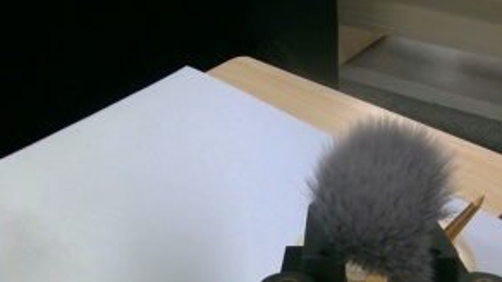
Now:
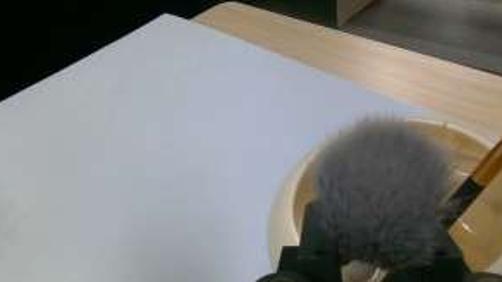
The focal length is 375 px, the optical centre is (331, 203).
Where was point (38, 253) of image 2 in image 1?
out of view
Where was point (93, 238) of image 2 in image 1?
[126, 270]
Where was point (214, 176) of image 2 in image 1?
[229, 221]
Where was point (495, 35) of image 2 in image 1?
[485, 82]
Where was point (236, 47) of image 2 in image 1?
[249, 104]
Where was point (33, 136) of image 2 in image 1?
[70, 175]
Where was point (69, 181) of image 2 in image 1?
[103, 219]
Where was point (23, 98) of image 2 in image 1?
[59, 139]
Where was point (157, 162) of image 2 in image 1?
[180, 206]
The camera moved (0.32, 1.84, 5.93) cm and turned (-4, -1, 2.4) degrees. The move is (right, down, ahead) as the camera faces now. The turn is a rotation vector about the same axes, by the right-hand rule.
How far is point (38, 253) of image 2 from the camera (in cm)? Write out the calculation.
Match in image 1: out of view, so can't triangulate
Depth by eye ≈ 27.6 cm
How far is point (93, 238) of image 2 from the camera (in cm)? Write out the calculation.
Match in image 1: (126, 270)
Lens distortion: small
With the camera's turn undone = (126, 270) rotated by (4, 1, -2.4) degrees = (139, 251)
Parallax in x = 139 − 93 = 46 px
Pixels from centre = 139 − 331 = -192 px
Depth = (focal length × move right − pixels from centre × move ahead) ÷ parallax = (375 × 0.32 − (-192) × 5.93) ÷ 46 = (120 − (-1138.56)) ÷ 46 = 1258.56 ÷ 46 = 27.4 cm
